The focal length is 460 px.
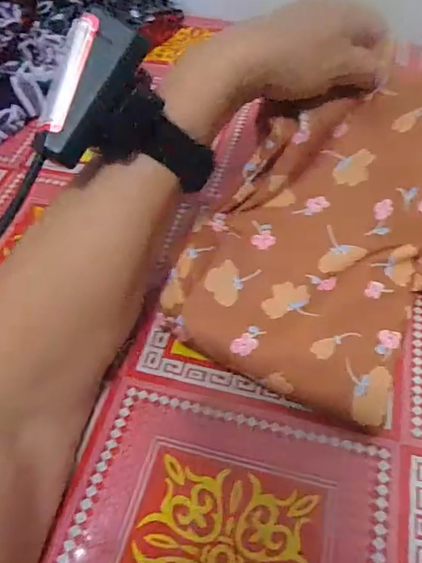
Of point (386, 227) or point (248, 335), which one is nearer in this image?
point (248, 335)

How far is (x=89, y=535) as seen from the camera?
23.7 centimetres

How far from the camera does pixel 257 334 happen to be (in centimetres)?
25.9

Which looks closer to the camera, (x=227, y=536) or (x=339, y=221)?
(x=227, y=536)

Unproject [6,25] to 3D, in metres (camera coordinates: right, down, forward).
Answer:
(-0.187, -0.237, 0.426)

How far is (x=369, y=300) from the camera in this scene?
26.7 cm

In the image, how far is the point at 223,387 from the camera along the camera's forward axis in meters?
0.276

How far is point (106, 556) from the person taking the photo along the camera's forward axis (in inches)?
9.17

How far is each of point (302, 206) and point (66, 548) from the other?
232 mm

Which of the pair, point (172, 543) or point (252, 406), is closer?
point (172, 543)

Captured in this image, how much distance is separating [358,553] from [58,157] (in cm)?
23.3

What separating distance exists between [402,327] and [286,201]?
0.111 metres

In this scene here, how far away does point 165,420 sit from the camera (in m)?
0.267

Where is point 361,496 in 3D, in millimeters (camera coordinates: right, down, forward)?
(78, 110, 237)

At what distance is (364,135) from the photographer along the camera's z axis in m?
0.298

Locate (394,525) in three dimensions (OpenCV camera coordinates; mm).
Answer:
(92, 121, 228)

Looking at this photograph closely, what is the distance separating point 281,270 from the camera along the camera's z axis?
284 mm

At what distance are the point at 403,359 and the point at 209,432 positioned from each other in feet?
0.407

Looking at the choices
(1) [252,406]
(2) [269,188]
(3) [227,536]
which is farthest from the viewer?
(2) [269,188]

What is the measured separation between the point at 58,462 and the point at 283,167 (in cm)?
21.0

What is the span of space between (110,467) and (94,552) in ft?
0.127

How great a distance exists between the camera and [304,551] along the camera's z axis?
0.741ft

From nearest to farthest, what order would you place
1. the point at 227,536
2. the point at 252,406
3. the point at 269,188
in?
the point at 227,536 → the point at 252,406 → the point at 269,188
